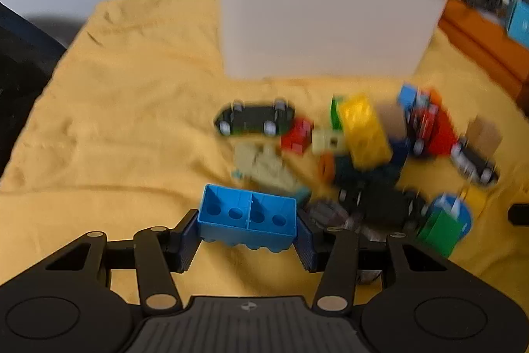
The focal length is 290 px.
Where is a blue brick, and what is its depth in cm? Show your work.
Position in the image: (247, 217)
Edges: (243, 245), (252, 191)
Apparent size = sqrt((252 - 243)^2 + (245 - 191)^2) = 55 px
Real size ≈ 2.6 cm
Depth = focal length * real size / apparent size = 290 * 2.6 / 55 = 13.7 cm
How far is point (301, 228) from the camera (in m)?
0.12
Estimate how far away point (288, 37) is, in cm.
25.9
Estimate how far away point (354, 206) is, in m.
0.18
